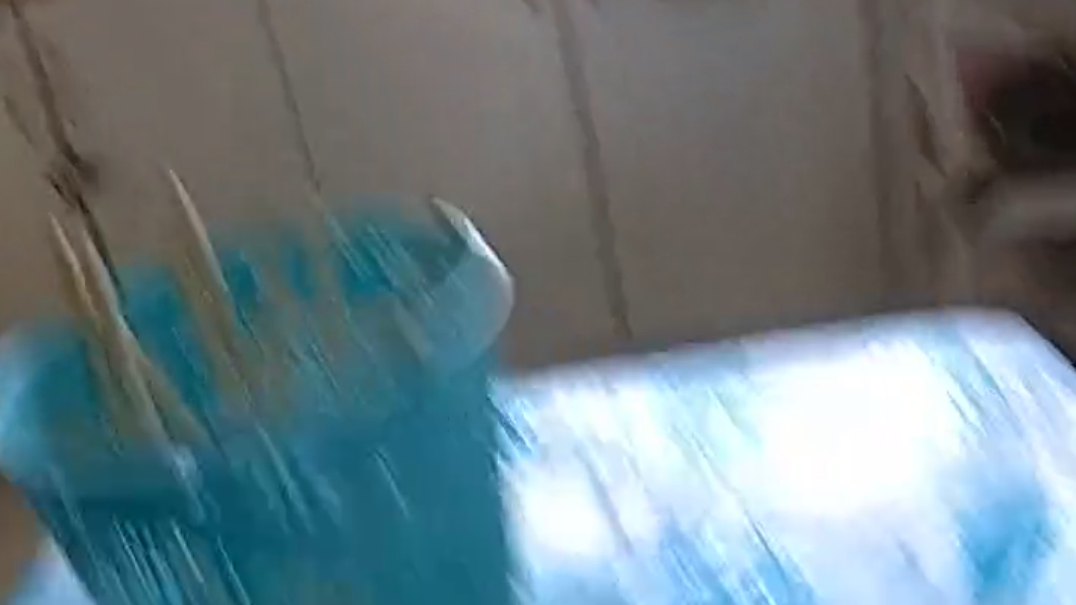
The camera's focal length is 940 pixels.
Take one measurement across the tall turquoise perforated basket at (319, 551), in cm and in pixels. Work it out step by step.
Real size: about 12.5 cm
Edge pixels: (64, 553), (507, 542)
Size in pixels = sqrt((507 - 64)^2 + (553 - 542)^2) = 443 px
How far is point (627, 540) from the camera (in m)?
0.385
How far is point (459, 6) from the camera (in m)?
1.098
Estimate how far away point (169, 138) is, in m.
1.283
